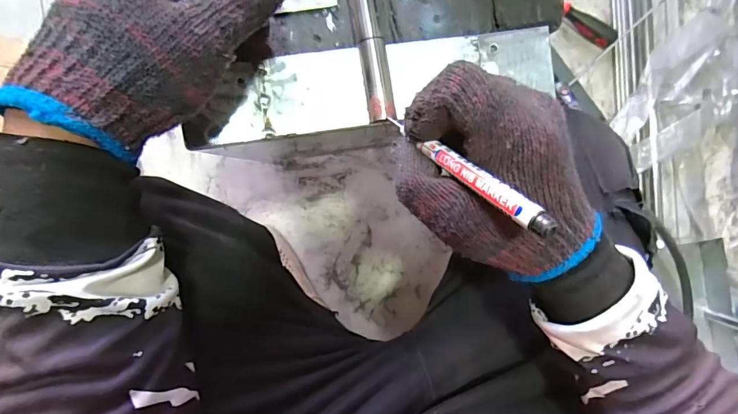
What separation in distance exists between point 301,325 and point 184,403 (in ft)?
0.351

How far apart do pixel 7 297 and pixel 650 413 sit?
32.7 centimetres

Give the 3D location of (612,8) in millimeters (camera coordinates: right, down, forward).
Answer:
(412, -335, 700)

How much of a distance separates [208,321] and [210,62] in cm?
16.5

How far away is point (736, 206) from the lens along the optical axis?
71.2cm

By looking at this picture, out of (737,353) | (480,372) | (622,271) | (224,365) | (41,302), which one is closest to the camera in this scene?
(41,302)

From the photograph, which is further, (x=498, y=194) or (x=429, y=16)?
(x=429, y=16)

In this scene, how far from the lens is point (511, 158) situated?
0.199 meters

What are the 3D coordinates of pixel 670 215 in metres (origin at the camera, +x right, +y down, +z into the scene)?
(0.519, 0.014, 0.704)

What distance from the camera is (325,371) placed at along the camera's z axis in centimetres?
32.6

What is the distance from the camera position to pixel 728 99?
0.686 meters

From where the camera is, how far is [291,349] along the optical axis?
1.045ft

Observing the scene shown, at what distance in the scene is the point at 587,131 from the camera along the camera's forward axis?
1.407ft

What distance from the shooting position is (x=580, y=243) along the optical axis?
0.736 feet

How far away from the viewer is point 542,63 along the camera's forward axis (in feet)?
0.947

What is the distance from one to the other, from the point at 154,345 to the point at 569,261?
0.223 meters

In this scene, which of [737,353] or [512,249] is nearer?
[512,249]

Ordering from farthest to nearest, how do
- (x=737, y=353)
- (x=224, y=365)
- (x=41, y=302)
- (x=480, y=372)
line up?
(x=737, y=353) > (x=480, y=372) > (x=224, y=365) > (x=41, y=302)

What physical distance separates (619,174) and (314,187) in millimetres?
436

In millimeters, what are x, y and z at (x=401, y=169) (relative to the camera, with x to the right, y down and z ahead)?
(18, -20, 234)

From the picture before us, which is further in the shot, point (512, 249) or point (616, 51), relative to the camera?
point (616, 51)

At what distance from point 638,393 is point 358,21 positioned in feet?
0.930

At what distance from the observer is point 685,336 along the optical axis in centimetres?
23.1
